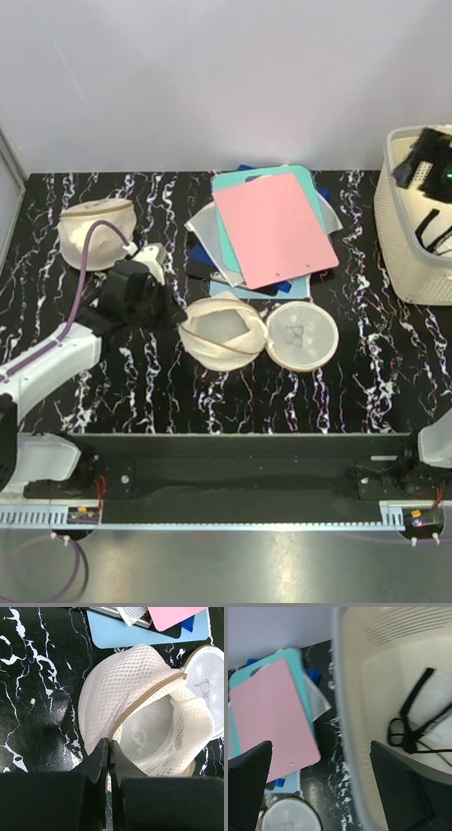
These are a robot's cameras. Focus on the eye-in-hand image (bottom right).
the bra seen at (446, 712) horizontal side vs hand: right
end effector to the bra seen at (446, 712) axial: 157 mm
